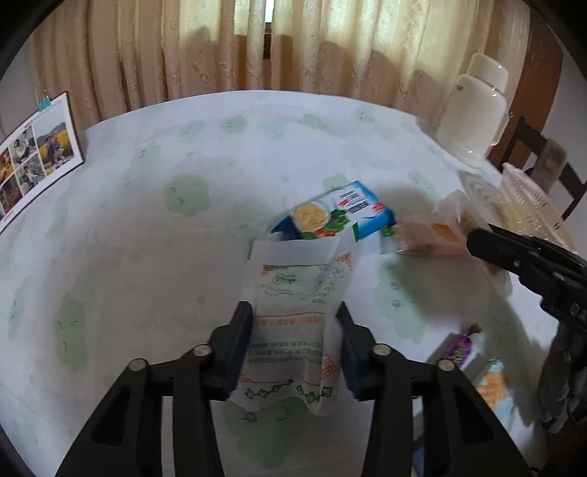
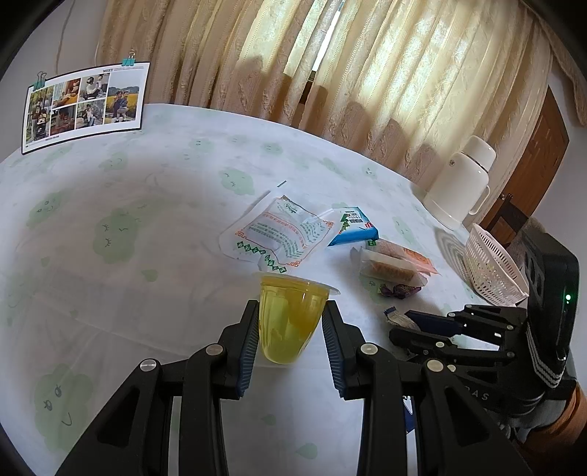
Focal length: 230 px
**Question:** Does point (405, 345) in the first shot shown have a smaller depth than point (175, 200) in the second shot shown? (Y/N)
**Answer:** Y

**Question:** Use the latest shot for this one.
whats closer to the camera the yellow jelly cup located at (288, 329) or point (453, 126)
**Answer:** The yellow jelly cup located at (288, 329)

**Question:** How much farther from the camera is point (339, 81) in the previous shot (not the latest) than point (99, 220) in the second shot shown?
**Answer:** 53.4cm

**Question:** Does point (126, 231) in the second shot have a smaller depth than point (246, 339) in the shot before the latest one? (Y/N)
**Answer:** N

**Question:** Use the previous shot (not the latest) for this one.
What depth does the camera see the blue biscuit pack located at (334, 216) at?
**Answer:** 16.1cm

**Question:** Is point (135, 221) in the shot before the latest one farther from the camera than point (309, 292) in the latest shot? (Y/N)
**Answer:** Y

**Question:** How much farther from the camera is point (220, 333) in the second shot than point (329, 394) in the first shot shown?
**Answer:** 4.3cm

